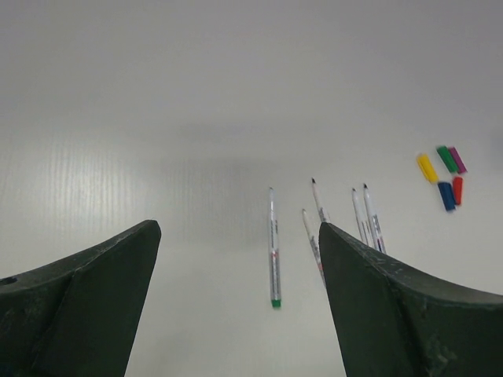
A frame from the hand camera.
Q1. Are the gripper's fingertips right or left of the green cap seen at 446,156 from this viewpoint?
(A) left
(B) right
A1. (A) left

Q2. To come in line with the gripper, should the yellow cap seen at 423,161 be moved right or left in this photo?
(A) left
(B) right
A2. (A) left

